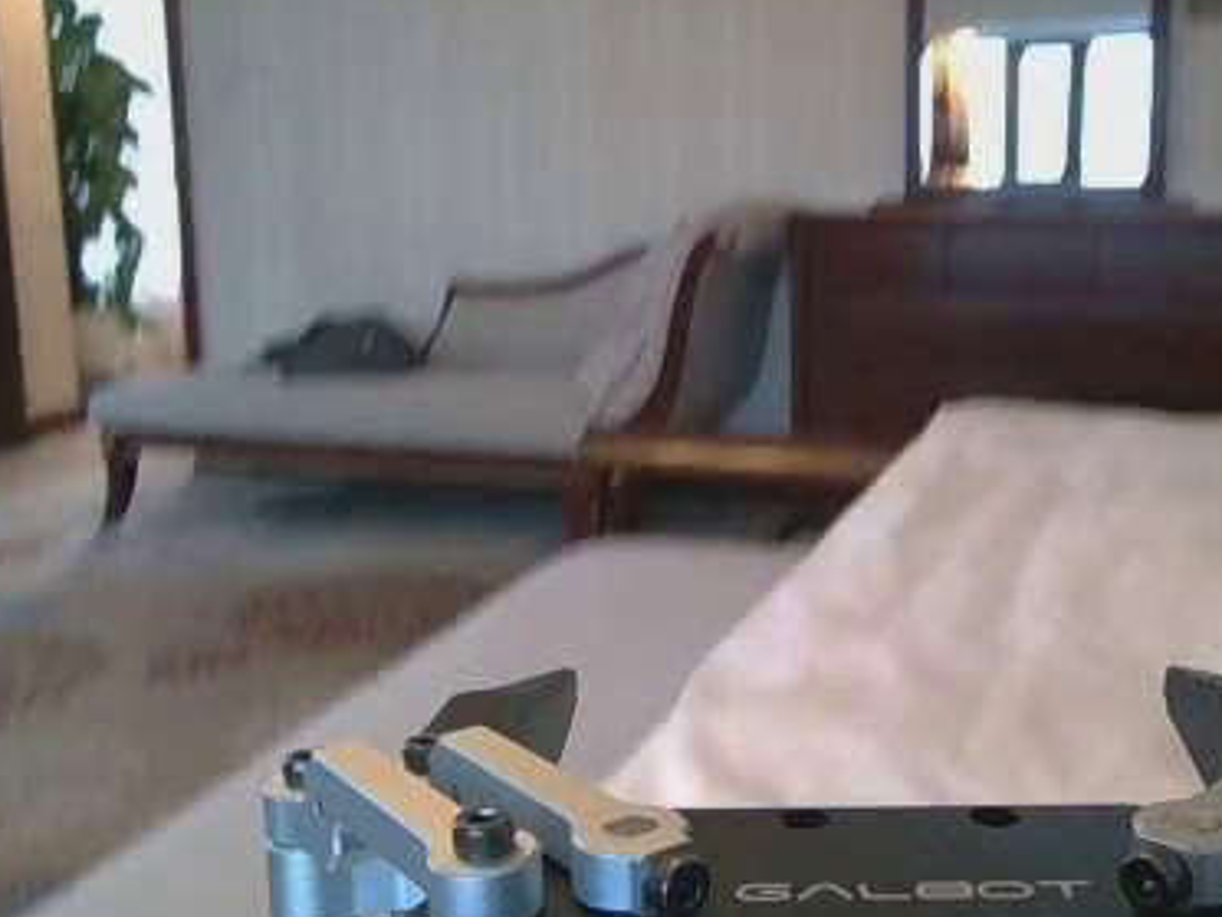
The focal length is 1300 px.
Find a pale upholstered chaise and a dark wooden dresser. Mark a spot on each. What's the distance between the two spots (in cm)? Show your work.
Pale upholstered chaise: at (642, 340), depth ~ 304.7 cm
Dark wooden dresser: at (924, 307), depth ~ 305.7 cm
Difference in the image plane ~ 66.8 cm
Depth difference = 305.7 - 304.7 = 1.0 cm
Distance = sqrt(difference in the image plane**2 + depth difference**2) = sqrt(66.8**2 + 1.0**2) = 66.8 cm
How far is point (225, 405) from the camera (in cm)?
323.4
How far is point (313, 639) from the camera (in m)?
2.558
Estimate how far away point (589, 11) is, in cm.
355.8
